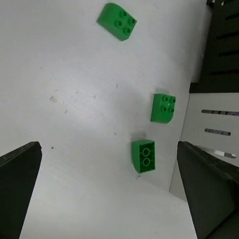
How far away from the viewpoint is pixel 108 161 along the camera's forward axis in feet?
1.158

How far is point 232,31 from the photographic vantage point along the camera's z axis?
365 millimetres

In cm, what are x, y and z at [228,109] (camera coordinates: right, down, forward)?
(16.5, -1.5, 34.7)

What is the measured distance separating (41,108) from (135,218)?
241 mm

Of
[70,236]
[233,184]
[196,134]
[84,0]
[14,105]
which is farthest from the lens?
[196,134]

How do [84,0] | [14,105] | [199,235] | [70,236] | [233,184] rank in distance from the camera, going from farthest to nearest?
[70,236] → [84,0] → [14,105] → [199,235] → [233,184]

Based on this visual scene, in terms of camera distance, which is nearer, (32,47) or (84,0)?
(32,47)

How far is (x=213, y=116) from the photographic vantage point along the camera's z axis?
369 millimetres

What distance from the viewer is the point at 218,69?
0.374 metres

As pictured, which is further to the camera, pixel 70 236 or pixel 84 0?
pixel 70 236

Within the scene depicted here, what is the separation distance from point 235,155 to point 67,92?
25.3cm

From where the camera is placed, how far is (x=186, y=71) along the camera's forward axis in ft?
1.361

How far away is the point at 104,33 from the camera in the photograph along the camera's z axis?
331 mm

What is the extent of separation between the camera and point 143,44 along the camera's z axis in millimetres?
365

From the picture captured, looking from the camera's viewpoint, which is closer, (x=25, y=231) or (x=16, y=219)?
(x=16, y=219)

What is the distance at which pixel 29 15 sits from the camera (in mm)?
280

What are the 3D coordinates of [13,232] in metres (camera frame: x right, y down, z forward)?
(-0.053, 0.056, 0.111)

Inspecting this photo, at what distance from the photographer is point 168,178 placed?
0.417m

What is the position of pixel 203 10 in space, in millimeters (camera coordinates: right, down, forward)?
(153, -199, 421)

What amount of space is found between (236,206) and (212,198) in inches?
0.79

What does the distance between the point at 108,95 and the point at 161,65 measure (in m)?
0.112

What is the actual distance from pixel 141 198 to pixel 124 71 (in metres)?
0.214

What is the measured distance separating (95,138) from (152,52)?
0.550ft
